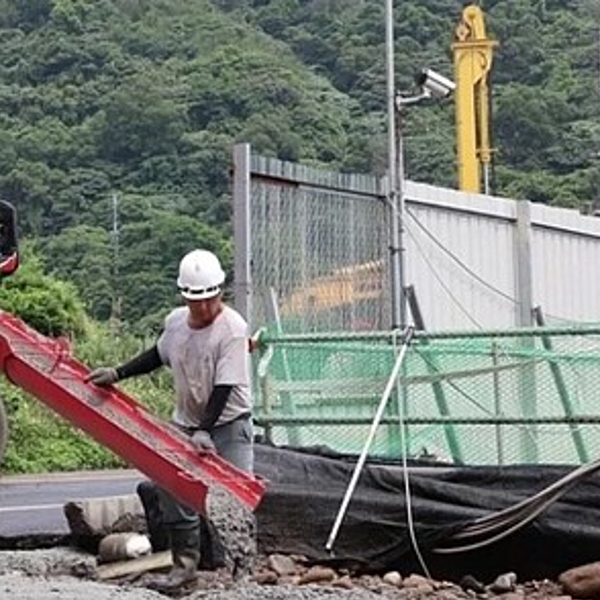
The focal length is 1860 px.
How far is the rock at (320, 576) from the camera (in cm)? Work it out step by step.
Opposite edges: (300, 576), (337, 576)
True size ≈ 19.7 cm
Apparent size = 337 - 300 = 37 px
Depth = focal length × true size / apparent size = 1860 × 19.7 / 37 = 990.3 cm
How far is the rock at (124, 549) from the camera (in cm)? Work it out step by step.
Opposite edges: (97, 550), (150, 542)
True size ≈ 28.5 cm
Apparent size = √((150 - 97)² + (550 - 542)²) = 54 px
Depth = focal length × true size / apparent size = 1860 × 28.5 / 54 = 981.7 cm
